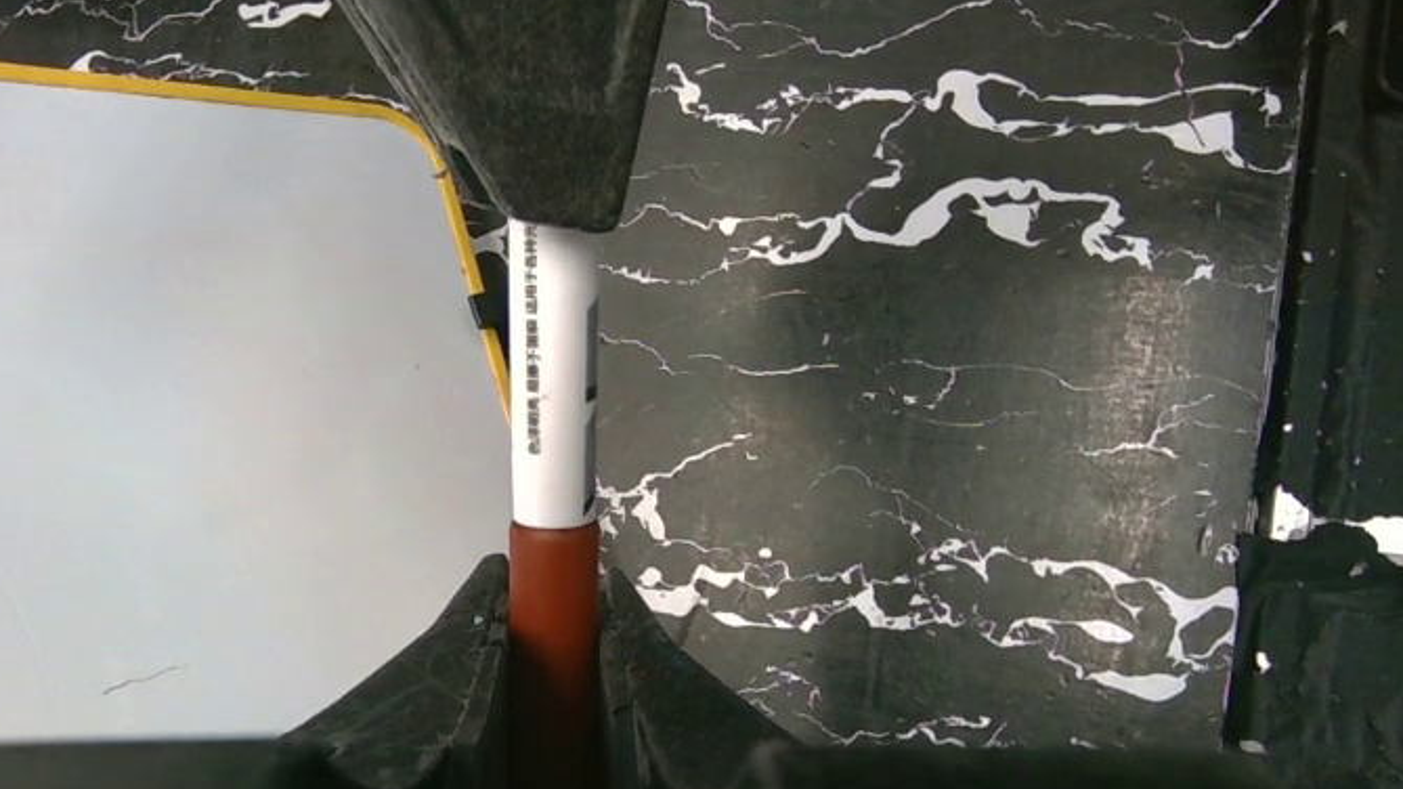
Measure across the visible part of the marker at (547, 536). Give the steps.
Physical span ≈ 1.0 cm
Opposite edges: (511, 537), (599, 536)
Span in pixels = sqrt((599 - 511)^2 + (537 - 536)^2) = 88 px
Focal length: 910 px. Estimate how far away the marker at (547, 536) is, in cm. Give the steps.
Depth = focal length * physical span / span in pixels = 910 * 1.0 / 88 = 10.3 cm
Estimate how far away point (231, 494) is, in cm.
26.8
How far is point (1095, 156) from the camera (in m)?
0.30
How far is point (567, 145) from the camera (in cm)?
8.9
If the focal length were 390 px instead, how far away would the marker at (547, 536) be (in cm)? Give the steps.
Depth = focal length * physical span / span in pixels = 390 * 1.0 / 88 = 4.4 cm
